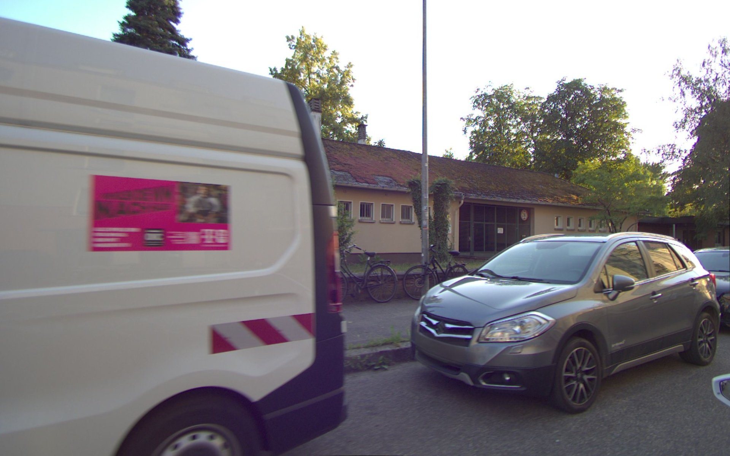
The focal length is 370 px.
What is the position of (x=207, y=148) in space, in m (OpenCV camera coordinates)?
(-0.86, -0.43, 2.02)

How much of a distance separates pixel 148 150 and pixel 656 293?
480 centimetres

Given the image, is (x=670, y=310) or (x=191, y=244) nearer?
(x=191, y=244)

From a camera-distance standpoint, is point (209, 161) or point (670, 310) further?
point (670, 310)

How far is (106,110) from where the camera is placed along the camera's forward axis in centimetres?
178

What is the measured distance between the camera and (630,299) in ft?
12.2

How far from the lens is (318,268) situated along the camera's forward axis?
2.26 m

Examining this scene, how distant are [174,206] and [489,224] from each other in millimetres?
24764

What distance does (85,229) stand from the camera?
5.41ft

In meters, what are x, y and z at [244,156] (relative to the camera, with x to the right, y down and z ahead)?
(-0.69, -0.40, 2.09)

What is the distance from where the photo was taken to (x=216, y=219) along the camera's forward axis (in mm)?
1962

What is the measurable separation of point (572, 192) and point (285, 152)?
27951 mm

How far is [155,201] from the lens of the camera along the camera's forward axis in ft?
5.90

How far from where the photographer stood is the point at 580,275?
3725 millimetres

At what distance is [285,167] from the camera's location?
7.19 feet

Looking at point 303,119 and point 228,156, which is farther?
point 303,119

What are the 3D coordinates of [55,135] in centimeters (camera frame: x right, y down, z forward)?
(-140, -41, 168)

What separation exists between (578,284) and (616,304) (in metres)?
0.50

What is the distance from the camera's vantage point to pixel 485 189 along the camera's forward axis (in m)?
20.3

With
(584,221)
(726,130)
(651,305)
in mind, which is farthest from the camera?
(584,221)

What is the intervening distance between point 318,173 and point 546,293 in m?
2.39

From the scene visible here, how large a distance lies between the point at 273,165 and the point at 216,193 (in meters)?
0.36

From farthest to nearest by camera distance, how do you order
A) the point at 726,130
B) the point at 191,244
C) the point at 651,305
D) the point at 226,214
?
the point at 726,130
the point at 651,305
the point at 226,214
the point at 191,244
